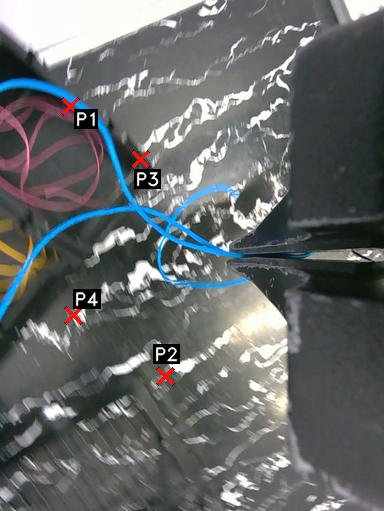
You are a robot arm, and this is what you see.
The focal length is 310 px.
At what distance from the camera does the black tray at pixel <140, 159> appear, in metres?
0.317 m.
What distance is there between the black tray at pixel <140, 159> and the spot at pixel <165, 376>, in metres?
0.260 m.
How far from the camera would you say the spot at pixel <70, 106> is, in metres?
0.349 m.
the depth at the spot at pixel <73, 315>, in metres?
0.367 m.
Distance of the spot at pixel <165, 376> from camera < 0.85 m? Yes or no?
Yes.
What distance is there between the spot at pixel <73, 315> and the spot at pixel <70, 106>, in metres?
0.240 m.
